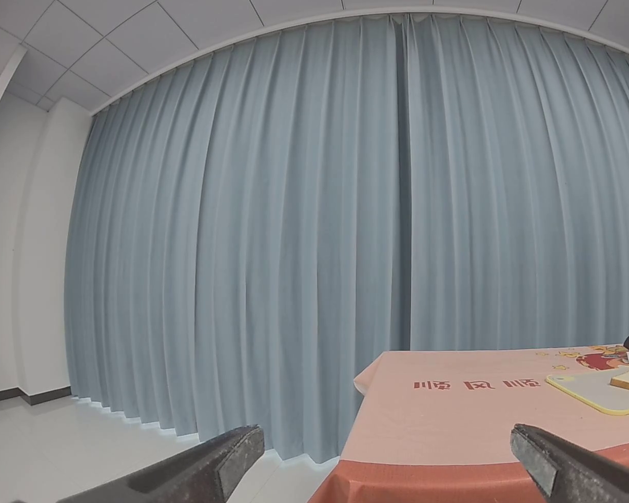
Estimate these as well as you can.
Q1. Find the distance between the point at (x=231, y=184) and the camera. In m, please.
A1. 1.599 m

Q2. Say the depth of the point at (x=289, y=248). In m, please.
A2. 1.414 m

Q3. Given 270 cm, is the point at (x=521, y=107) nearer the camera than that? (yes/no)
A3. Yes

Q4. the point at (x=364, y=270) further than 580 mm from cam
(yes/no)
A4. Yes

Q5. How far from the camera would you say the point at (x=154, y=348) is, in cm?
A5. 161.4 cm

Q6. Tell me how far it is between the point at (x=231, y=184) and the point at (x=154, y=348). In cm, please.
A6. 115.6 cm

